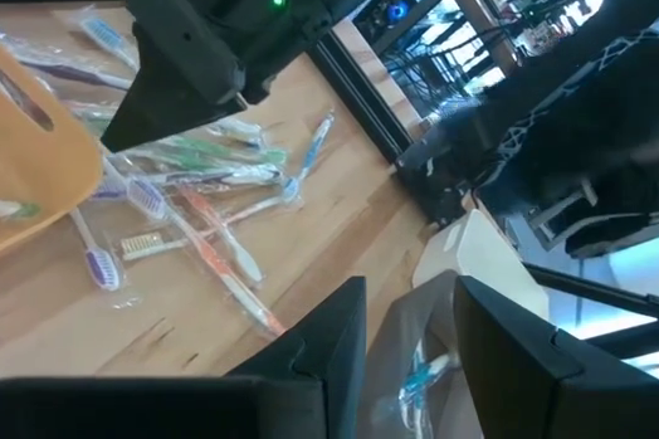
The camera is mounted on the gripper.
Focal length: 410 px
Q: Relative move from jaws to the orange tray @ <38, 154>? A rough figure will do.
A: Left by 0.23 meters, then up by 0.01 meters, then forward by 0.16 meters.
Q: Give me the fingertip distance to the toothbrush @ <247, 264>. A rough figure will do.
A: 0.29 meters.
